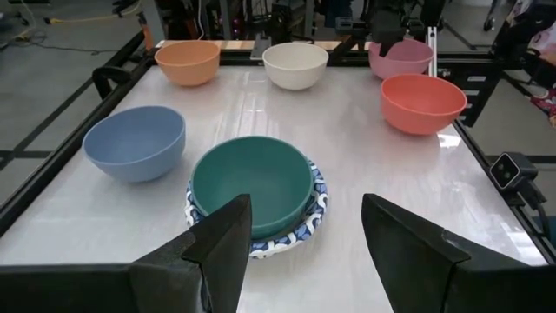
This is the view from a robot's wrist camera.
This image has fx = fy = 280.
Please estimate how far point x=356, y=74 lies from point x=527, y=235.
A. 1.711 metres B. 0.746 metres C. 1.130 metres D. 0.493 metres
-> D.
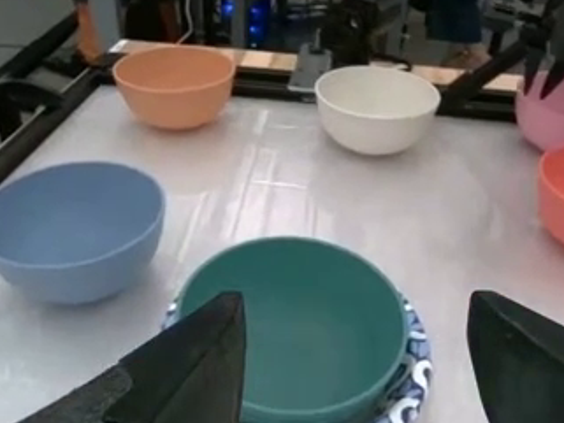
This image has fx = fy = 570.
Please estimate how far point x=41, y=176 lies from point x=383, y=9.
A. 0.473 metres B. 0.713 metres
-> A.
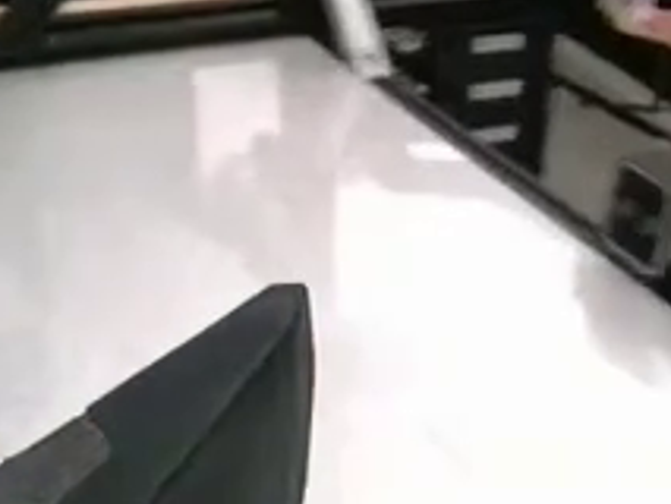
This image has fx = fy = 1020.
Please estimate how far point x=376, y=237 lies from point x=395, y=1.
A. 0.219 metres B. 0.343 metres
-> B.
